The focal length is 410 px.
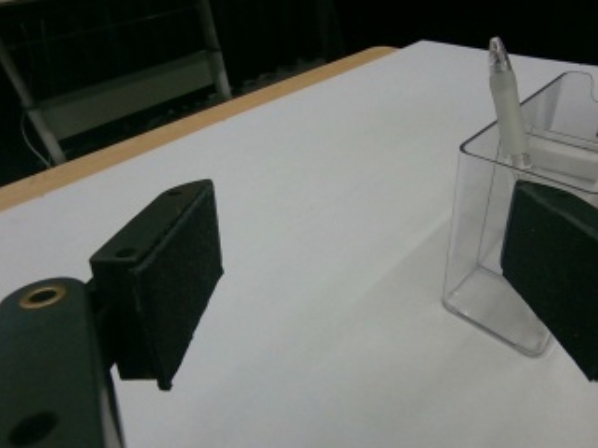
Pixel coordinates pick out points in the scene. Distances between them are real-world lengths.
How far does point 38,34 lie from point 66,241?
2.06 m

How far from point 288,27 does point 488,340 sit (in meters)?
2.76

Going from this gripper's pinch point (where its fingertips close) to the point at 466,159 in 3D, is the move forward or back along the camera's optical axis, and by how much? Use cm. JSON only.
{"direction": "forward", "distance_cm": 6.3}

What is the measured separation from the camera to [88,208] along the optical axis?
0.38 metres

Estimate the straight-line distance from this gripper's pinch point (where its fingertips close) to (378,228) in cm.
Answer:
19.8

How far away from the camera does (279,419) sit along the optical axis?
0.646 feet

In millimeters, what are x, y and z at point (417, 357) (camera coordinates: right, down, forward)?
(63, 71, 211)

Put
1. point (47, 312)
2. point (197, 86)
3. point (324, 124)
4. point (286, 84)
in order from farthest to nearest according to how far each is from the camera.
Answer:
point (197, 86) > point (286, 84) > point (324, 124) > point (47, 312)

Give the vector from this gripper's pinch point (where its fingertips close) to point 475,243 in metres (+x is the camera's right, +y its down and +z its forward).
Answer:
(0.071, 0.014, 0.082)

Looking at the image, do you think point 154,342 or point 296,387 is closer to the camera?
point 154,342

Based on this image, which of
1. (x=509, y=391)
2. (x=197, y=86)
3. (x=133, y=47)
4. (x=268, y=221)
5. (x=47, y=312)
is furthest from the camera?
(x=133, y=47)

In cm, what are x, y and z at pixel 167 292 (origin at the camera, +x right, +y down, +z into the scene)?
(-2.6, 1.4, 8.4)

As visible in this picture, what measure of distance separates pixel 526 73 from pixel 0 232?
0.59 m

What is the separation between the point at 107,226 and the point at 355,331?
0.764ft

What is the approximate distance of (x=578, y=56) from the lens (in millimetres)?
768

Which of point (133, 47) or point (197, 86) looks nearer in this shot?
point (197, 86)

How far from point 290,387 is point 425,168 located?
23.1 cm

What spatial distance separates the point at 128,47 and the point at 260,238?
86.95 inches

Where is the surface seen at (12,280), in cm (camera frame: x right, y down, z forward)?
(-20.6, 4.1, 30.9)

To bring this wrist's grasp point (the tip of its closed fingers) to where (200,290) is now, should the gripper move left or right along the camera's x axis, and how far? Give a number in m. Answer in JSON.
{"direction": "left", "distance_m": 0.038}

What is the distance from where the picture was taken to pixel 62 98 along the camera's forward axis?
1666mm

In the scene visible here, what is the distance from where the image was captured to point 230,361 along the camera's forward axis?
22.7 cm

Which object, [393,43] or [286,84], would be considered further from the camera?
[393,43]

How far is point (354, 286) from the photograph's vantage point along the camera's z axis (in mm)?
258

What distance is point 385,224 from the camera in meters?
0.30

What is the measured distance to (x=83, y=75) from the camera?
2.09 meters

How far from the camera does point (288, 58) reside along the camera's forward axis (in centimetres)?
272.8
